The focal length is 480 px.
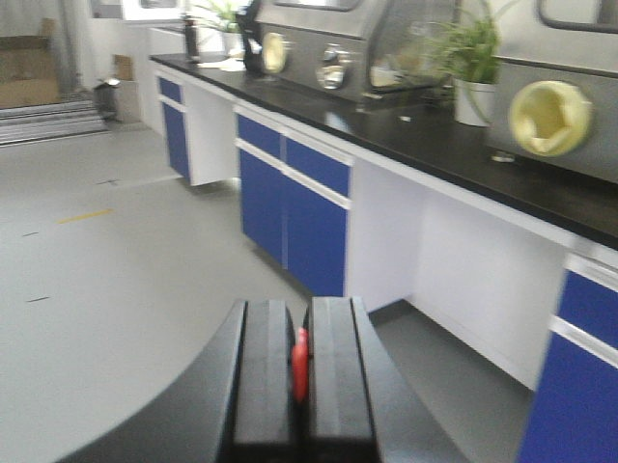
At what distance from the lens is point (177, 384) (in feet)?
0.283

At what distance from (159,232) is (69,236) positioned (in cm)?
42.2

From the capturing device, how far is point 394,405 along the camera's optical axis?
0.260ft

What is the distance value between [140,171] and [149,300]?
1.491 metres

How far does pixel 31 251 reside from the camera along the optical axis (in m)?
2.166

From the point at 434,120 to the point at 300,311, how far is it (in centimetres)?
84.4

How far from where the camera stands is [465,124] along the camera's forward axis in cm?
139.2

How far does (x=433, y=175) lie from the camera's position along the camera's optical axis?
3.611 ft

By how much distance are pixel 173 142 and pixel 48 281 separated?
1126 mm

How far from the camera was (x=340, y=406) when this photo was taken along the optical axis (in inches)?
3.13

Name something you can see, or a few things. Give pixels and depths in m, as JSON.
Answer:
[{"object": "red spoon", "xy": [301, 365], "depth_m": 0.092}]

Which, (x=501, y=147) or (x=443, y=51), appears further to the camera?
(x=443, y=51)

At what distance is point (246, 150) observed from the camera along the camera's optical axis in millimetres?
1976

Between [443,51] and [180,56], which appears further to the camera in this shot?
[180,56]

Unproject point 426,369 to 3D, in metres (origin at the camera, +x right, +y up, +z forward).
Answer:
(0.391, -0.491, 1.465)

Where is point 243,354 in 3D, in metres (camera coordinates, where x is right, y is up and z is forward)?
(-0.011, -0.029, 0.094)

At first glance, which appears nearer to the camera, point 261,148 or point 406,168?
point 406,168

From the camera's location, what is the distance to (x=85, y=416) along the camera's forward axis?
135.3 cm
